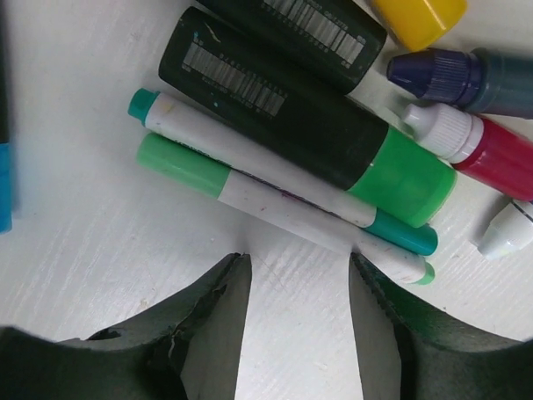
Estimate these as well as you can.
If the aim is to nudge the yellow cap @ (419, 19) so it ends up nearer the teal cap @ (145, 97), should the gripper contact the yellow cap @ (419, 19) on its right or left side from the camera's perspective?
right
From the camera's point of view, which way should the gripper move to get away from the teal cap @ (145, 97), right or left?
right
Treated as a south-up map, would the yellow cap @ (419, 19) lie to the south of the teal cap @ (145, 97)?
yes
